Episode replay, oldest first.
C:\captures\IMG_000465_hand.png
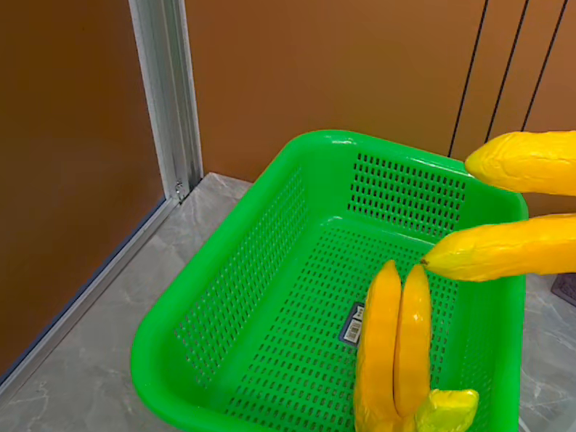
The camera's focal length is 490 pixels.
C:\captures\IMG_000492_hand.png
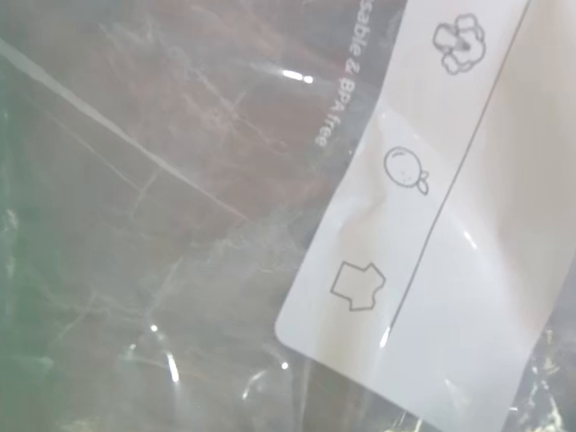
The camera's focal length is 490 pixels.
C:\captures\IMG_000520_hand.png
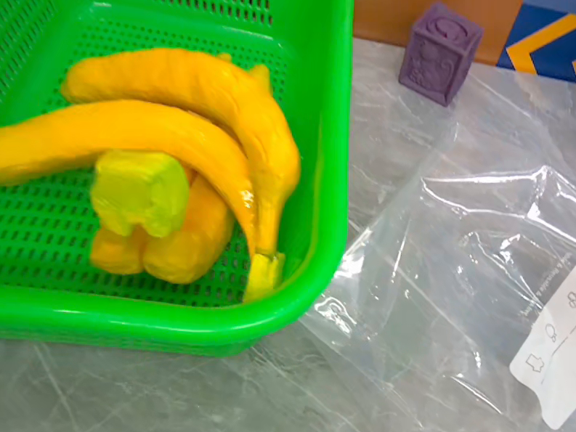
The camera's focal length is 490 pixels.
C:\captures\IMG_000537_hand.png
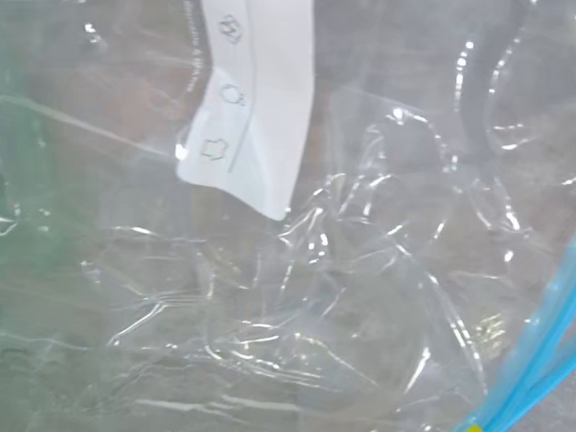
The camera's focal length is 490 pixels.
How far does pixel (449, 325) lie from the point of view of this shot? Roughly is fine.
203 mm.
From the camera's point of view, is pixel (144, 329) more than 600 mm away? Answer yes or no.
No.
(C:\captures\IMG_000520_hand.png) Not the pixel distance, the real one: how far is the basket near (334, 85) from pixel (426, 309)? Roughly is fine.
153 mm.
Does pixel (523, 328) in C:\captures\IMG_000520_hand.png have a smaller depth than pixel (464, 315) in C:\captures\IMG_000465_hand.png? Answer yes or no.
Yes.
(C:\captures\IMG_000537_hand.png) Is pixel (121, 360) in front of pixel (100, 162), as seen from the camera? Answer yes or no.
Yes.
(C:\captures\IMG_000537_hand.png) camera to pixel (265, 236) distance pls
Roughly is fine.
246 mm.
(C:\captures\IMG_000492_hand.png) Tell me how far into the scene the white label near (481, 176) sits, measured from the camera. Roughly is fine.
166 mm.
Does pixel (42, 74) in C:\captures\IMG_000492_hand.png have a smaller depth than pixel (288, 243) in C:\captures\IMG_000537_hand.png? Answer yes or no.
Yes.
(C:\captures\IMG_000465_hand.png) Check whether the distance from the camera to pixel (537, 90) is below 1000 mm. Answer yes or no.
Yes.
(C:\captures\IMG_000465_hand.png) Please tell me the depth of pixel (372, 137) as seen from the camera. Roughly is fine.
603 mm.
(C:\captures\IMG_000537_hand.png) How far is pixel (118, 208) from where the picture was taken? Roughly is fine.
275 mm.
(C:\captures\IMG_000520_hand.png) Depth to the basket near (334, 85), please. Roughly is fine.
314 mm.
